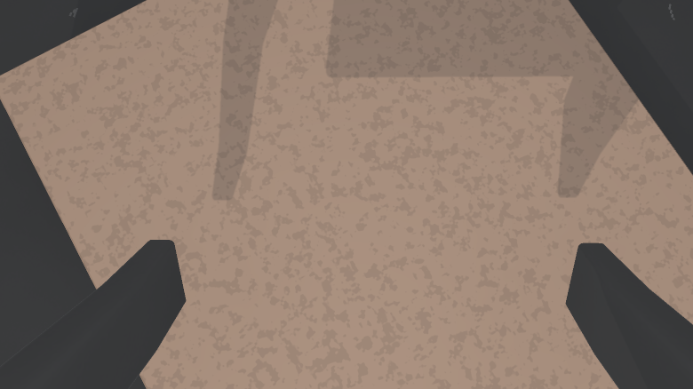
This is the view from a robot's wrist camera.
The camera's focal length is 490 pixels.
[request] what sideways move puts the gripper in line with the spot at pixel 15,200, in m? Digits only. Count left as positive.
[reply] +0.129
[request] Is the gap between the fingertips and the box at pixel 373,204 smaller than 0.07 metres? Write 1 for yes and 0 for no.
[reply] 1
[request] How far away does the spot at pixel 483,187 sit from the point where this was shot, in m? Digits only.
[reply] 0.145
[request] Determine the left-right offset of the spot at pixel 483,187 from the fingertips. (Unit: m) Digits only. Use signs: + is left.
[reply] -0.032
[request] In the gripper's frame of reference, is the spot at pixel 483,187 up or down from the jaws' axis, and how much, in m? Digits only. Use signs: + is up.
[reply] +0.007
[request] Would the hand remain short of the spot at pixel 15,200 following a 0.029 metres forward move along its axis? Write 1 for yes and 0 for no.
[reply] 1
